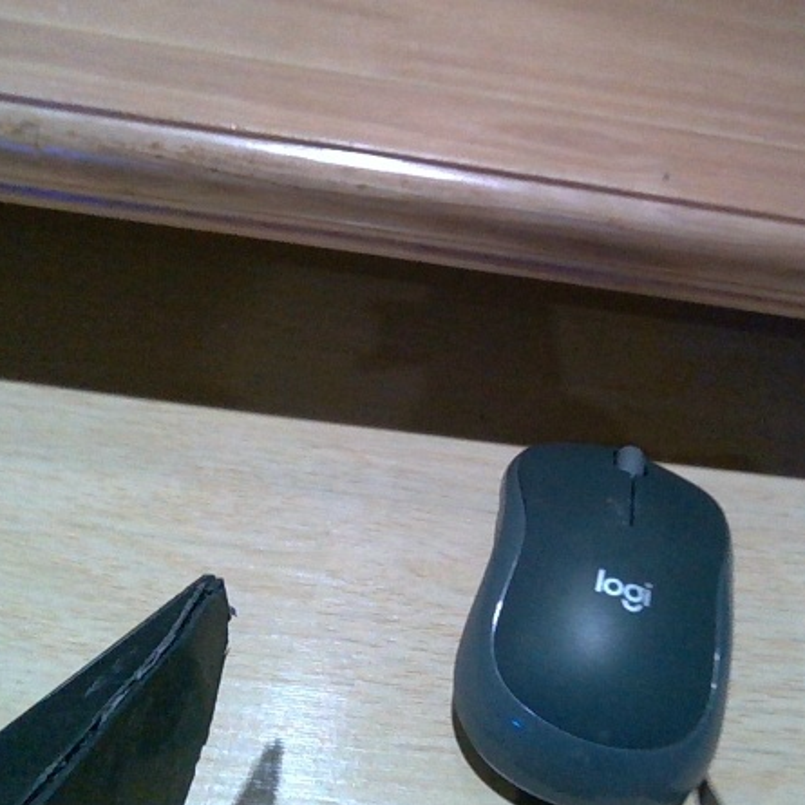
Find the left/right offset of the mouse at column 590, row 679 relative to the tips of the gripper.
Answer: 1.7 centimeters to the right
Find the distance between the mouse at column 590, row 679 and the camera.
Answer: about 13.5 centimeters
